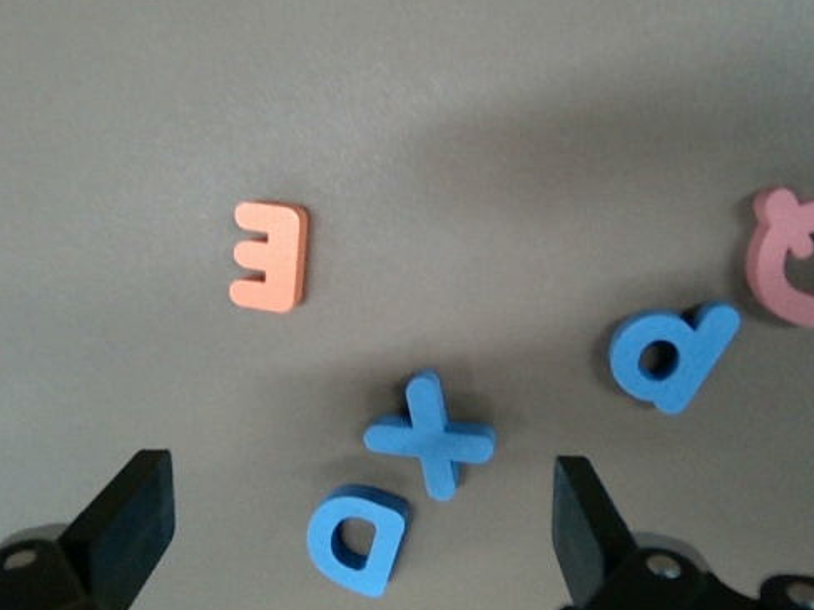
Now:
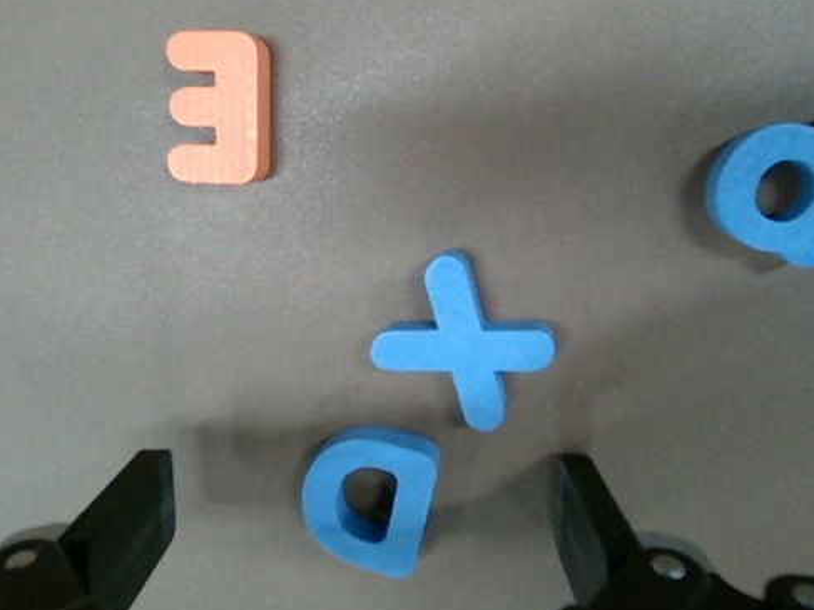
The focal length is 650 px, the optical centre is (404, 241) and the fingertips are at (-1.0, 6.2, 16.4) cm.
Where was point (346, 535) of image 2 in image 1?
[337, 563]
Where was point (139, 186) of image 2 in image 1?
[204, 306]
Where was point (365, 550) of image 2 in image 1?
[349, 575]
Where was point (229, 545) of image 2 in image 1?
[249, 562]
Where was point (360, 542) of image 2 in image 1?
[346, 568]
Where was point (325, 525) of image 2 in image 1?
[321, 554]
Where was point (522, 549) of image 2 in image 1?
[463, 584]
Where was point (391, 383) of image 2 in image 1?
[377, 461]
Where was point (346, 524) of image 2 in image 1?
[337, 555]
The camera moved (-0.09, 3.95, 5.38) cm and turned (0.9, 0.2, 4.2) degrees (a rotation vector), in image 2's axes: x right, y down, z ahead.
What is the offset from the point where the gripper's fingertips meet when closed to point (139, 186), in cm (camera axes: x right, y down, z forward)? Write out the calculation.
In image 1: (204, 306)
Lens distortion: small
Corrected for the turn = (204, 306) rotated by (-0.9, -0.2, -4.2) degrees = (207, 331)
Parallax in y = 331 - 186 = 145 px
Pixels from centre = 331 - 241 = 90 px
Depth = (focal length * move down - pixels from centre * move ahead) / parallax = (650 * 3.95 - 90 * 5.38) / 145 = (2567.5 - 484.2) / 145 = 2083.3 / 145 = 14.4 cm
Right of the camera = (x - centre x) * depth / focal length = (139 - 404) * 14.4 / 650 = -5.9 cm
Down from the camera = (y - centre y) * depth / focal length = (186 - 241) * 14.4 / 650 = -1.2 cm
From the fingertips = (right, down, depth) - fingertips = (-5.9, -1.2, 14.4) - (-1.0, 6.2, 16.4) = (-4.9, -7.4, -2.0) cm
Between the fingers? no
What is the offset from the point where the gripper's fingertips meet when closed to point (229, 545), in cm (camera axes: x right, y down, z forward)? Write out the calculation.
In image 1: (249, 562)
Lens distortion: small
Corrected for the turn = (249, 562) rotated by (-0.9, -0.2, -4.2) degrees = (270, 586)
Parallax in x = 270 - 229 = 41 px
Pixels from centre = 270 - 404 = -134 px
Depth = (focal length * move right - pixels from centre * move ahead) / parallax = (650 * (-0.09) - (-134) * 5.38) / 41 = (-58.5 - (-720.92)) / 41 = 662.42 / 41 = 16.2 cm
Right of the camera = (x - centre x) * depth / focal length = (229 - 404) * 16.2 / 650 = -4.4 cm
Down from the camera = (y - centre y) * depth / focal length = (545 - 241) * 16.2 / 650 = 7.6 cm
From the fingertips = (right, down, depth) - fingertips = (-4.4, 7.6, 16.2) - (-1.0, 6.2, 16.4) = (-3.4, 1.4, -0.2) cm
Between the fingers? maybe
